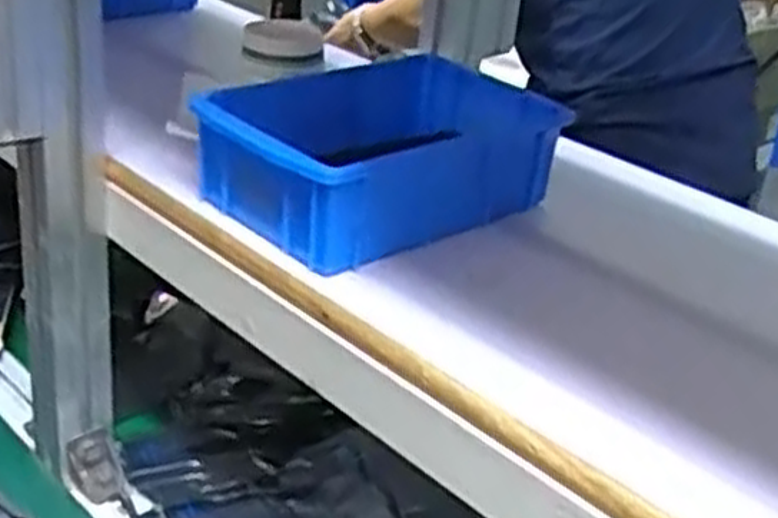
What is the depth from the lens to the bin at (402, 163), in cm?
60.9
